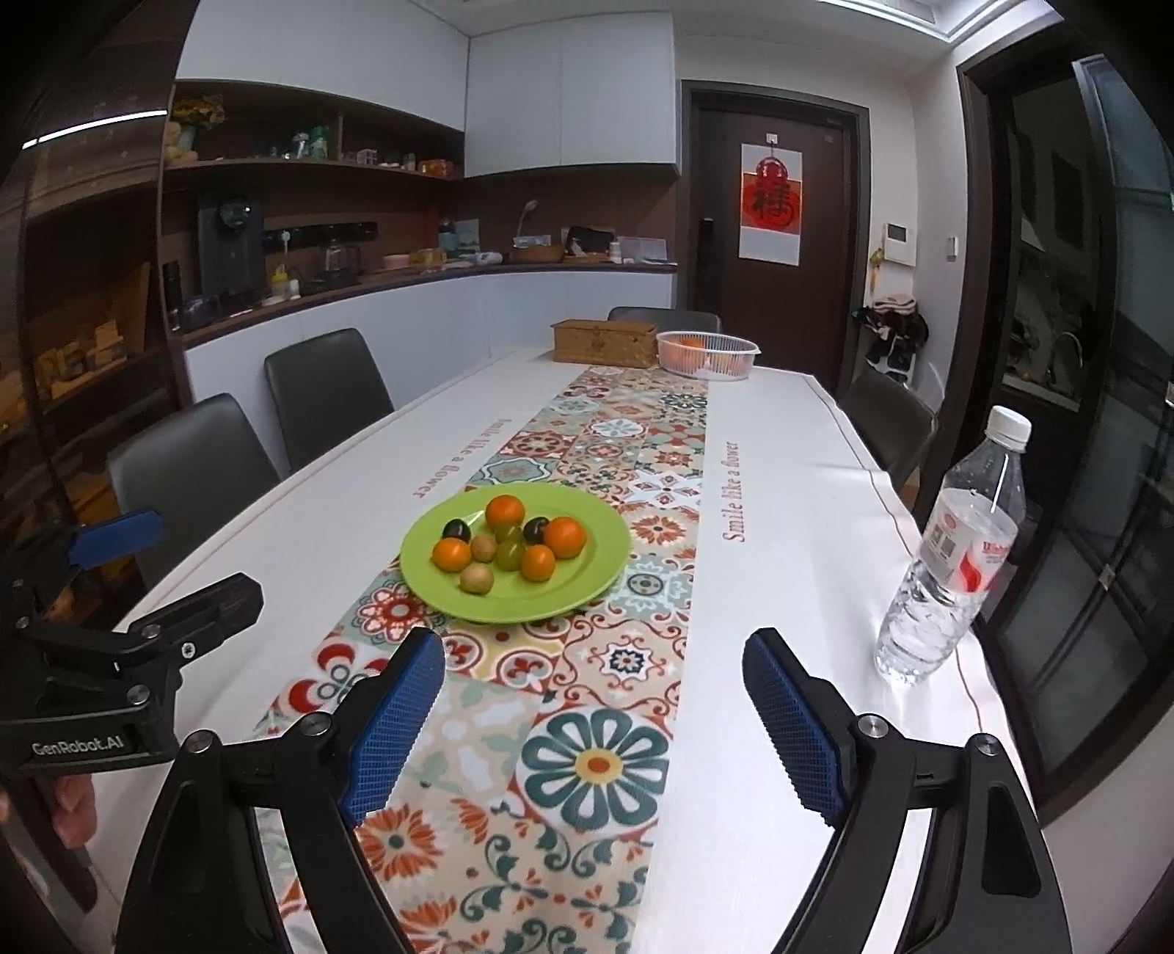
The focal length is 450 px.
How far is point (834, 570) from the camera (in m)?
0.414
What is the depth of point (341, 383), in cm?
109.7
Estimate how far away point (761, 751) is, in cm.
25.2
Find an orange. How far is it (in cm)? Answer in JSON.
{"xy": [564, 534], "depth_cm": 41.2}
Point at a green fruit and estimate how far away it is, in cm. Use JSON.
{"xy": [483, 544], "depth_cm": 40.7}
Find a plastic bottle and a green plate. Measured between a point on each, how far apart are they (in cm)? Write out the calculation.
Plastic bottle: at (980, 508), depth ≈ 20.6 cm
Green plate: at (515, 601), depth ≈ 36.2 cm
Difference in the image plane ≈ 31.6 cm
Depth difference = 36.2 - 20.6 = 15.6 cm
Straight-line distance = √(difference in the image plane² + depth difference²) = √(31.6² + 15.6²) = 35.2 cm
